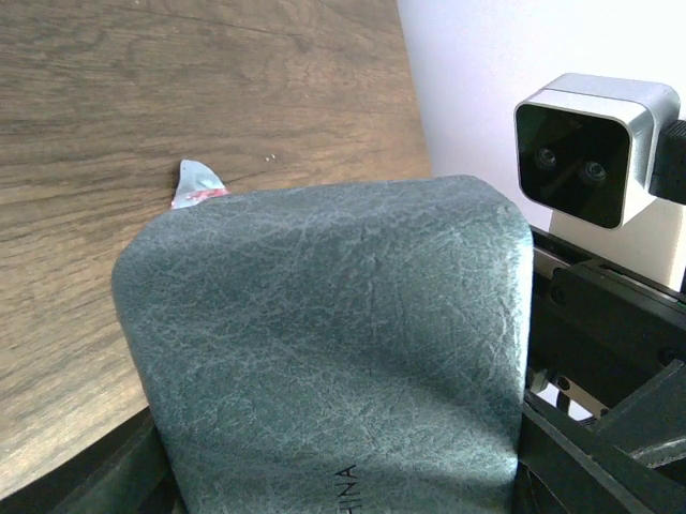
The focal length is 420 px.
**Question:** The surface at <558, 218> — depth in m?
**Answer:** Roughly 0.17 meters.

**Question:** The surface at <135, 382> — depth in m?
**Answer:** Roughly 0.23 meters.

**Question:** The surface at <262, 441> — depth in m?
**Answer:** Roughly 0.07 meters.

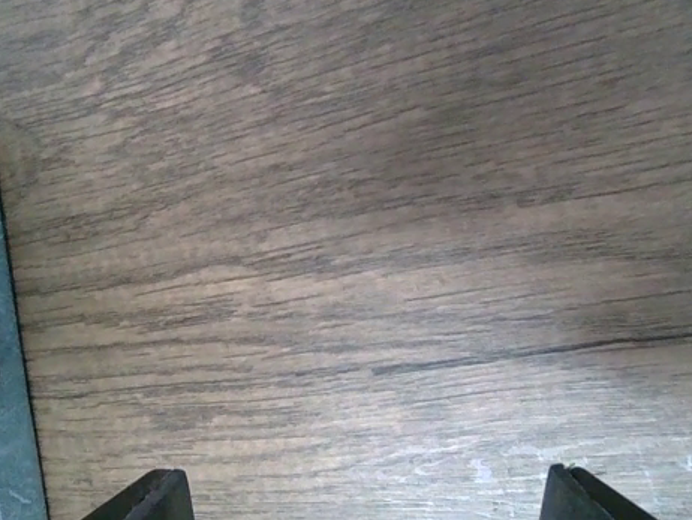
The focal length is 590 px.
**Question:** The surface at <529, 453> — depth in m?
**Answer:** Roughly 0.13 meters.

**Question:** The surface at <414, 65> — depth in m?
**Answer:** Roughly 0.12 meters.

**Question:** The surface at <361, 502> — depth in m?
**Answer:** Roughly 0.15 meters.

